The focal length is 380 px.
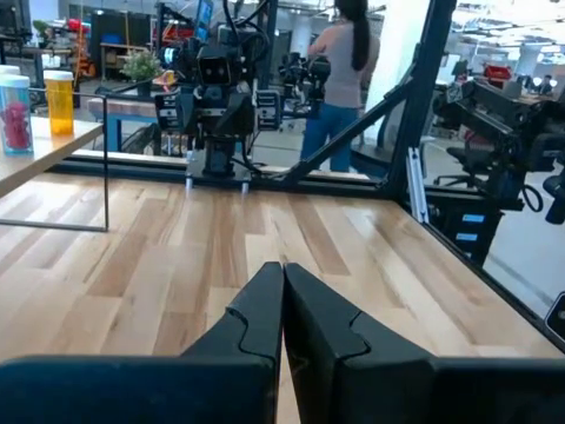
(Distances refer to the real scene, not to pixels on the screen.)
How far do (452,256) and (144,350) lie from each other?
464mm

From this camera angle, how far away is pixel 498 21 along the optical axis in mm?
3350

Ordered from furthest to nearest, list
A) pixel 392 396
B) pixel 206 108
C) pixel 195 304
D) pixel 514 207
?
pixel 514 207 > pixel 206 108 > pixel 195 304 > pixel 392 396

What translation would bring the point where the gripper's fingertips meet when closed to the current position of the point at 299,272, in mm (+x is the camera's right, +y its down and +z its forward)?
(3, -5, -13)

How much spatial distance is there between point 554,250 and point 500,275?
0.810 metres

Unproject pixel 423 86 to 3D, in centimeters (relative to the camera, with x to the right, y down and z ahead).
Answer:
(25.6, -23.0, 72.1)

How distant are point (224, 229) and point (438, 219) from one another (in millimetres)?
483

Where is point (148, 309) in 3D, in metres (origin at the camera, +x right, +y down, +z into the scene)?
(-0.135, 0.098, 0.372)

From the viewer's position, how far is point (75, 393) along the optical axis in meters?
0.033

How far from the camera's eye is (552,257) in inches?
111.38

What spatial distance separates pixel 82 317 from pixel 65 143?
169 millimetres

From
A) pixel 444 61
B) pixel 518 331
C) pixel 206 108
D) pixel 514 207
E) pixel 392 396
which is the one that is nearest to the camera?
pixel 392 396

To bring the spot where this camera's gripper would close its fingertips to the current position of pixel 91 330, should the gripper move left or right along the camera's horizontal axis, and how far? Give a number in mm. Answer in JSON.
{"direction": "left", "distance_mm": 175}

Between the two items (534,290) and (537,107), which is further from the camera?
(534,290)

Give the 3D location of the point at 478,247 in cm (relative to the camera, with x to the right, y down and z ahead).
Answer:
(42.1, 7.8, 85.3)

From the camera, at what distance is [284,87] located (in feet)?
1.989

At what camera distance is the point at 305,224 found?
2.068 ft

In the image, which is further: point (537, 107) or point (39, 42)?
point (39, 42)

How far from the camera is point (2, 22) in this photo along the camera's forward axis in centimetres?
393.8

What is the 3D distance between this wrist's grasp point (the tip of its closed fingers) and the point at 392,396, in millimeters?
64

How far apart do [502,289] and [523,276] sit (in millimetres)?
2344

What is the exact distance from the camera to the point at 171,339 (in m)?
0.337

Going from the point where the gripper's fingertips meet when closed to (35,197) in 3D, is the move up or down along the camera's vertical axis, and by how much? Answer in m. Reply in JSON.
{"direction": "up", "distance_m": 0.044}

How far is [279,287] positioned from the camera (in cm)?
8.7

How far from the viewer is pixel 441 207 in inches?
32.06

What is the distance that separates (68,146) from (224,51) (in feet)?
1.104

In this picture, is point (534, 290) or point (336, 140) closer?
point (336, 140)
